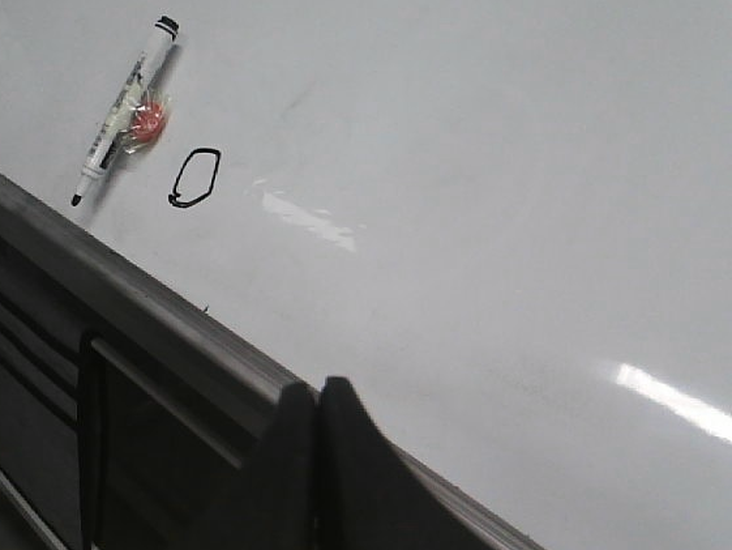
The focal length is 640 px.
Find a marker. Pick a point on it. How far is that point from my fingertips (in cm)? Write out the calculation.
Where the fingertips would meet: pixel (323, 429), depth ≈ 11.7 cm
Marker: pixel (101, 154), depth ≈ 41.9 cm
Forward = object depth − fingertip depth = 41.9 − 11.7 = 30.2 cm
Right of the fingertips ≈ -14.3 cm
Down from the fingertips ≈ -9.7 cm
Straight-line distance = √(forward² + right² + down²) = √(30.2² + (-14.3)² + (-9.7)²) = 34.8 cm
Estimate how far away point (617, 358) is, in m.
0.266
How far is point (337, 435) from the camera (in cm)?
9.1
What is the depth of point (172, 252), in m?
0.397
